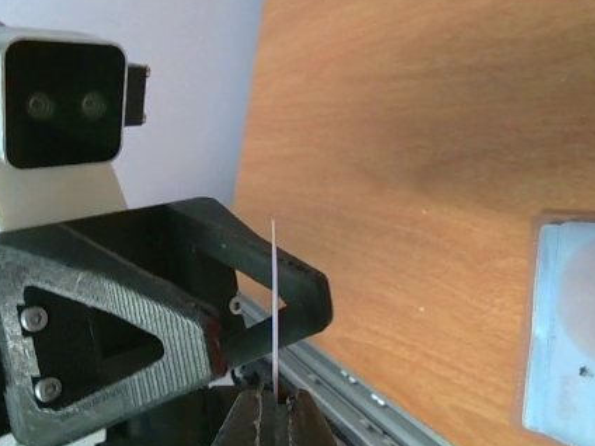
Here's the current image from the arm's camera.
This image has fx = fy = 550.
Measured from the camera, the closer of the spot at pixel [82, 241] and the spot at pixel [295, 244] is the spot at pixel [82, 241].
The spot at pixel [371, 34] sits 43.2 centimeters from the camera.
Between the spot at pixel [539, 187] and the spot at pixel [62, 314], the greater distance from the camera belongs to the spot at pixel [539, 187].
